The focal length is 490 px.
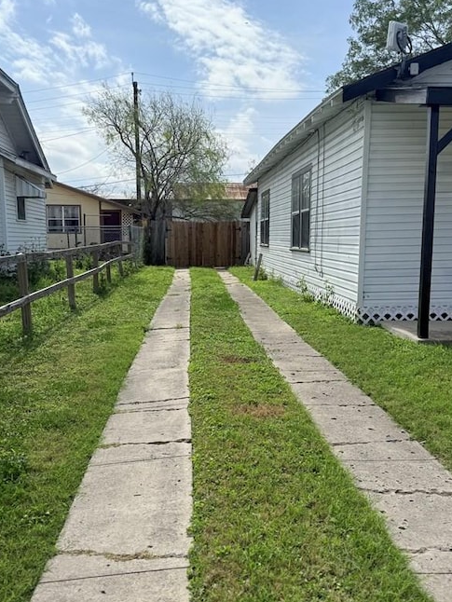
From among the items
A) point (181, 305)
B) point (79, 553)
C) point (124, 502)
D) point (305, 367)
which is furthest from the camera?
point (181, 305)

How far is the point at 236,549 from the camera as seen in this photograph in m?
2.03

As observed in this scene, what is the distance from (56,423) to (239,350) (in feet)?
8.37

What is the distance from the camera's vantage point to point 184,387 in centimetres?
432

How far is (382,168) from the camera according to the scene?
21.8 ft

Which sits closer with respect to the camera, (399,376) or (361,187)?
(399,376)

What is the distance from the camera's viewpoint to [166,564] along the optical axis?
1.98 m

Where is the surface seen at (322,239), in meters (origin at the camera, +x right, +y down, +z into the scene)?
(1.68, -1.07, 8.65)

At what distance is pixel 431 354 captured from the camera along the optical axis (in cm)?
520

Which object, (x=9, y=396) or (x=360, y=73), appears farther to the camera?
(x=360, y=73)

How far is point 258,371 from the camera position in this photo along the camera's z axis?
15.5 feet

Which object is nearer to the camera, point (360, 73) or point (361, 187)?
point (361, 187)

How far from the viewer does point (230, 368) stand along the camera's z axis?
4811mm

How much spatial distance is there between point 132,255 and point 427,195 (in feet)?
38.9

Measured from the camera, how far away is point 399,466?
9.47 ft

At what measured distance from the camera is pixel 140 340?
6149 mm

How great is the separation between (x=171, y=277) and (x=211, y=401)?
10.9 m

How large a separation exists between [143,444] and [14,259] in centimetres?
373

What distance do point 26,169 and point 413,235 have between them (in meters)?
11.1

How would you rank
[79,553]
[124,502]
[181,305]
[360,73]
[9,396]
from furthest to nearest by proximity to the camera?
1. [360,73]
2. [181,305]
3. [9,396]
4. [124,502]
5. [79,553]

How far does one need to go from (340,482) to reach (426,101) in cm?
456

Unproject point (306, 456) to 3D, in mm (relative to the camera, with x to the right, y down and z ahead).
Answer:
(476, 926, 2927)

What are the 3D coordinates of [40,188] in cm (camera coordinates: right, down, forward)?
(-553, -334, 1455)
